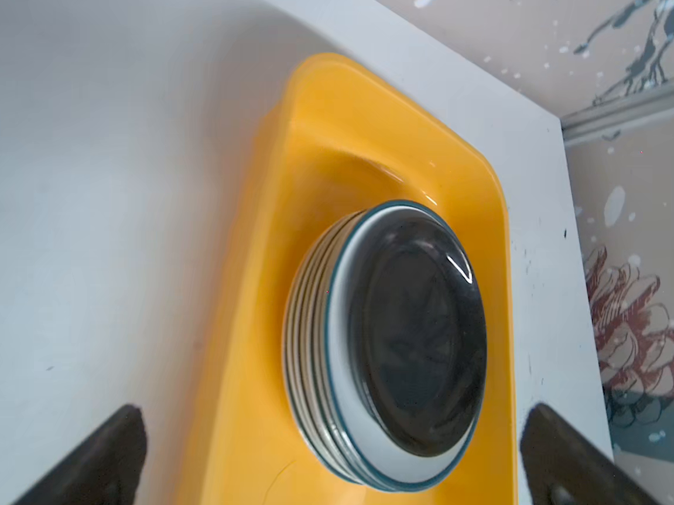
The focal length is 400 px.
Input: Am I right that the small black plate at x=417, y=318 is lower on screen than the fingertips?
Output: No.
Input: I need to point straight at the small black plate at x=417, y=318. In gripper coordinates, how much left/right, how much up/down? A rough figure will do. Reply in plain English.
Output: Move the gripper 6 cm right and 12 cm down.
